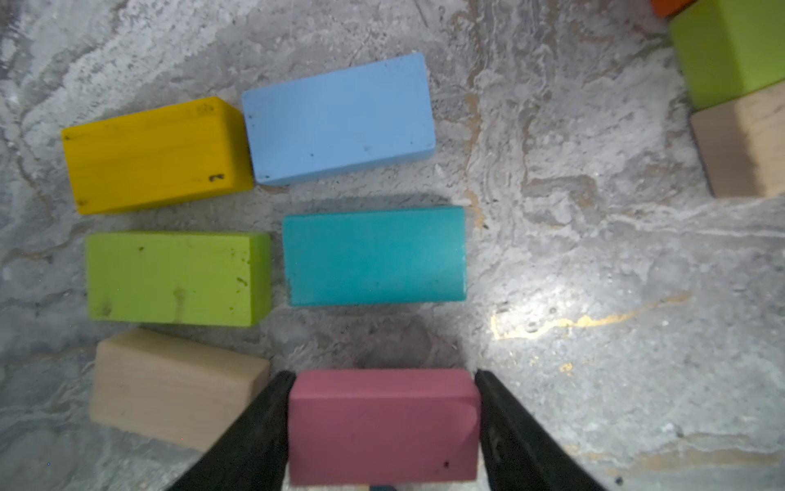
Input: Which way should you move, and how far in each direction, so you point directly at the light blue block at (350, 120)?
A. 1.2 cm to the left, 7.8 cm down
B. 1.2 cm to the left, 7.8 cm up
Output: B
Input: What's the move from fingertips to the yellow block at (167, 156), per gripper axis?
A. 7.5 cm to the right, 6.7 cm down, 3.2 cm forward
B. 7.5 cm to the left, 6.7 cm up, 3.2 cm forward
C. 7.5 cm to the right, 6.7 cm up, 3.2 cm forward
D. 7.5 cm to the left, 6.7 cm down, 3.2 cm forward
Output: B
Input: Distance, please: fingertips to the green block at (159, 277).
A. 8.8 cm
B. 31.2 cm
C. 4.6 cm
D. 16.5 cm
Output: A
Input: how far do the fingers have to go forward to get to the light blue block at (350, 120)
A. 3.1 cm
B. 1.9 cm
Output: A
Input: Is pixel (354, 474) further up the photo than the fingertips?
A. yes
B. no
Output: B
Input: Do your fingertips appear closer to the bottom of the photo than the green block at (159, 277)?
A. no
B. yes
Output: B
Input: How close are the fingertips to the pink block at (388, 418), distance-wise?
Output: 1.5 cm
